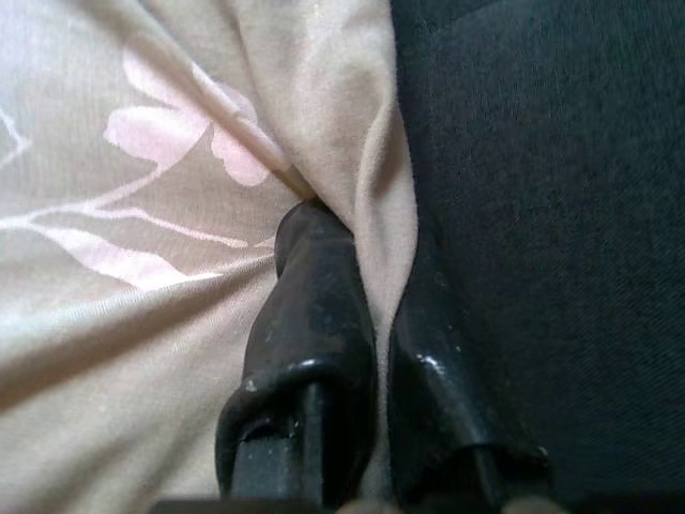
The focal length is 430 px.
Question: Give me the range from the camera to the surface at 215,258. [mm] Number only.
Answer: 91

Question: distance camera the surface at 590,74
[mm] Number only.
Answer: 164

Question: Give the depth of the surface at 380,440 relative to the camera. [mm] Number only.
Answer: 60

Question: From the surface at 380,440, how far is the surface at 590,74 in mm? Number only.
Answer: 166

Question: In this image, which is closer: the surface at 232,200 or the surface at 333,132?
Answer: surface at 333,132

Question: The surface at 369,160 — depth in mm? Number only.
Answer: 66

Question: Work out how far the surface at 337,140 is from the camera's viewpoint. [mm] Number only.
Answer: 70

